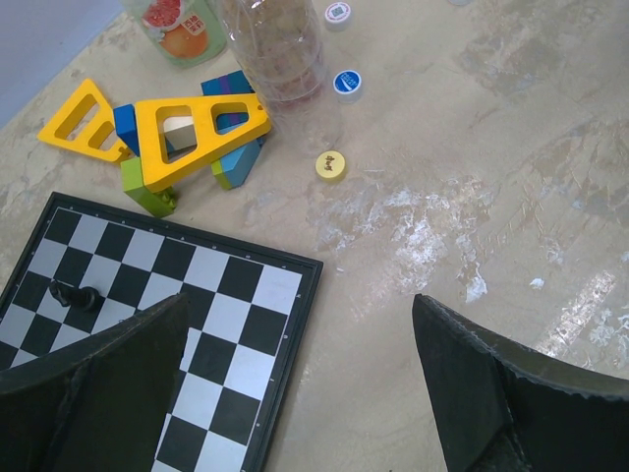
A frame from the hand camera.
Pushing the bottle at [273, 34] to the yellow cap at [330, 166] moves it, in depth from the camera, farther
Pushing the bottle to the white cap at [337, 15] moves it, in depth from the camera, farther
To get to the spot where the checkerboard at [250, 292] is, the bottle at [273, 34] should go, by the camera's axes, 1 in to the left, 7 in down and 4 in forward.
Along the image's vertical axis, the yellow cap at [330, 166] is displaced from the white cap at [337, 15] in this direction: down.
